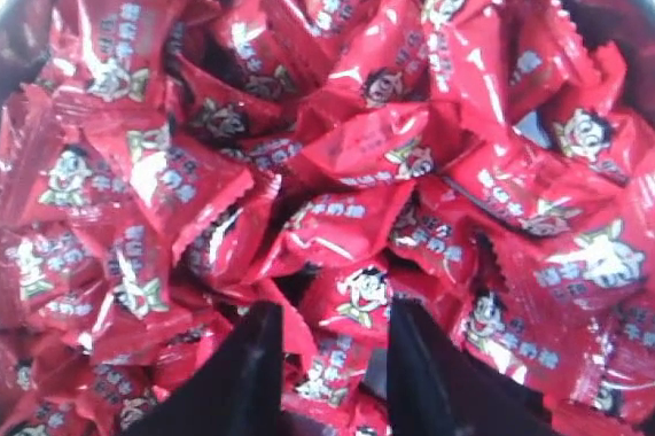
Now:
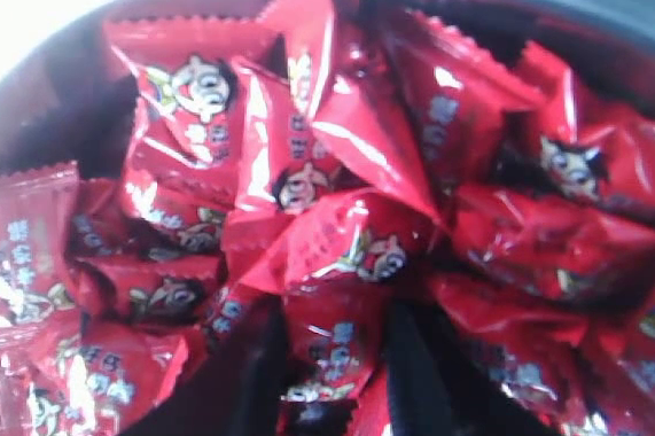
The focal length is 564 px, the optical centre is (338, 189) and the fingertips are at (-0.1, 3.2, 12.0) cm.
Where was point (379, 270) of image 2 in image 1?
[414, 169]
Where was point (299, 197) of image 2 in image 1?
[381, 94]
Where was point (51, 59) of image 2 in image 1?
out of view
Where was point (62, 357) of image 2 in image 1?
[139, 146]
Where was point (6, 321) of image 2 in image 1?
[81, 86]
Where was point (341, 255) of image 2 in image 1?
[393, 149]
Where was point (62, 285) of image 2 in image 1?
[149, 72]
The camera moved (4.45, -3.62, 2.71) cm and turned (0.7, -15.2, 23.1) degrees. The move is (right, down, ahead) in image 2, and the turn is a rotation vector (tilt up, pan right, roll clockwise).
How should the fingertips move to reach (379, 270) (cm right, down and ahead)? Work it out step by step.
Match in image 1: (414, 169)
Lens distortion: small
Without the rotation = (414, 169) rotated by (-0.7, 15.2, -23.1) degrees = (557, 113)
Parallax in x = 557 - 379 = 178 px
Pixels from centre = 557 - 338 = 219 px
Depth = (focal length * move right - pixels from centre * move ahead) / parallax = (564 * 4.45 - 219 * 2.71) / 178 = (2509.8 - 593.49) / 178 = 1916.31 / 178 = 10.8 cm
Right of the camera = (x - centre x) * depth / focal length = (379 - 338) * 10.8 / 564 = 0.8 cm
Down from the camera = (y - centre y) * depth / focal length = (270 - 189) * 10.8 / 564 = 1.6 cm
From the fingertips = (right, down, depth) - fingertips = (0.8, 1.6, 10.8) - (-0.1, 3.2, 12.0) = (0.9, -1.6, -1.2) cm
Is that point where the fingertips would close? no
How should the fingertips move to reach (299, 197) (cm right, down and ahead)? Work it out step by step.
Match in image 1: (381, 94)
Lens distortion: small
Without the rotation = (381, 94) rotated by (-0.7, 15.2, -23.1) degrees = (491, 56)
Parallax in x = 491 - 299 = 192 px
Pixels from centre = 491 - 338 = 153 px
Depth = (focal length * move right - pixels from centre * move ahead) / parallax = (564 * 4.45 - 153 * 2.71) / 192 = (2509.8 - 414.63) / 192 = 2095.17 / 192 = 10.9 cm
Right of the camera = (x - centre x) * depth / focal length = (299 - 338) * 10.9 / 564 = -0.8 cm
Down from the camera = (y - centre y) * depth / focal length = (197 - 189) * 10.9 / 564 = 0.2 cm
From the fingertips = (right, down, depth) - fingertips = (-0.8, 0.2, 10.9) - (-0.1, 3.2, 12.0) = (-0.7, -3.0, -1.1) cm
Is that point where the fingertips would close? no
